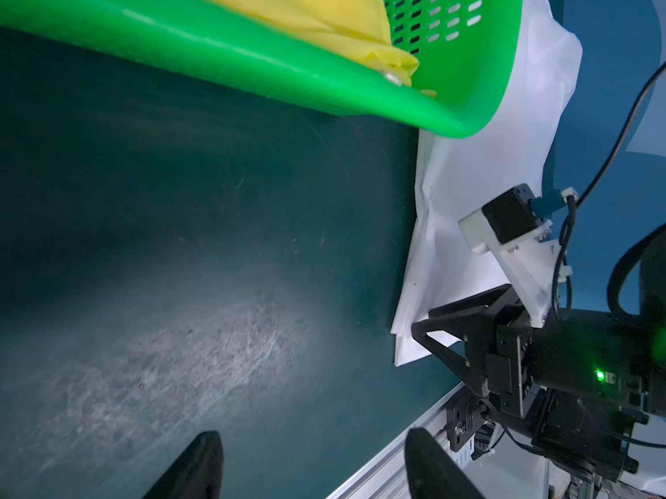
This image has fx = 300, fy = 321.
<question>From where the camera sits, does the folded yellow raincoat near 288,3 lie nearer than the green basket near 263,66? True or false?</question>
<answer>false</answer>
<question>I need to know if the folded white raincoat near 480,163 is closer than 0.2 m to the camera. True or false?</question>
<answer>false</answer>
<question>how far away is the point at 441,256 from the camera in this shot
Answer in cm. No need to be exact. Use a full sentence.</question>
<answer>Relative to the camera, the point at 441,256 sits at a depth of 31 cm.</answer>
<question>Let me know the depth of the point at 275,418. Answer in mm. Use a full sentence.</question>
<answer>In this image, the depth of the point at 275,418 is roughly 215 mm.</answer>
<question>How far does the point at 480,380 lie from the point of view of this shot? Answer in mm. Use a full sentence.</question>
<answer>In this image, the depth of the point at 480,380 is roughly 240 mm.</answer>
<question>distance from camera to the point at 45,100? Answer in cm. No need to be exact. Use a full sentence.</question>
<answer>The point at 45,100 is at a depth of 12 cm.</answer>
